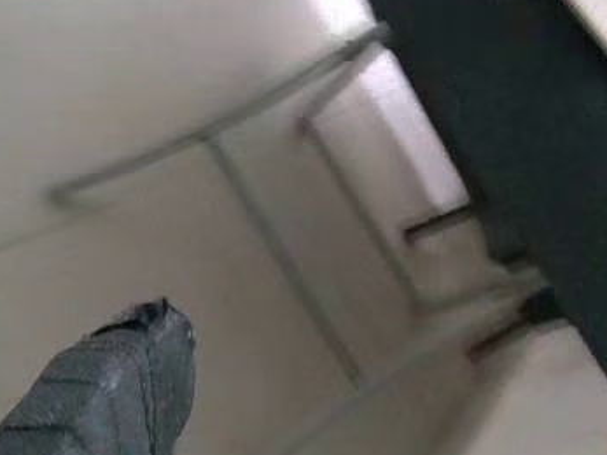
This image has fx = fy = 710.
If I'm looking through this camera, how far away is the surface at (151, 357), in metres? 0.089 metres
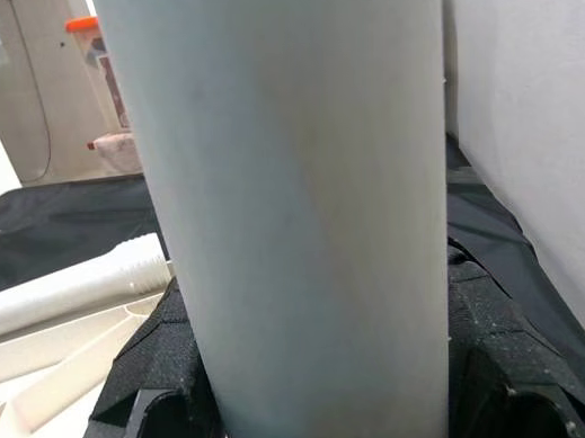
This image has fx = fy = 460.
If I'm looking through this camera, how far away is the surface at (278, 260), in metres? 0.054 metres
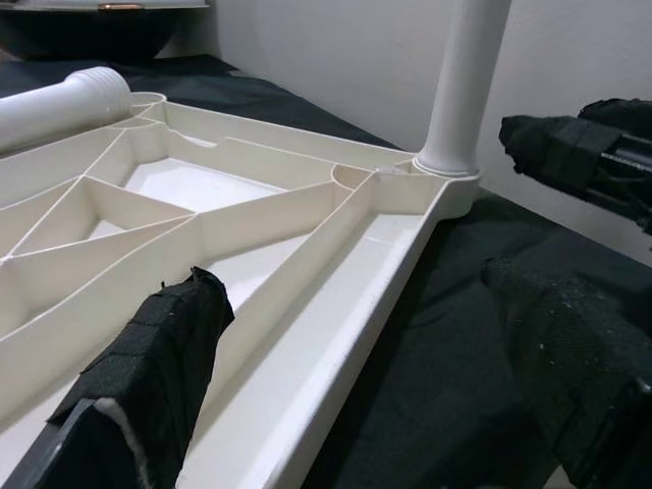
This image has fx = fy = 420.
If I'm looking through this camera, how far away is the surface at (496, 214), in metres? 0.317 metres
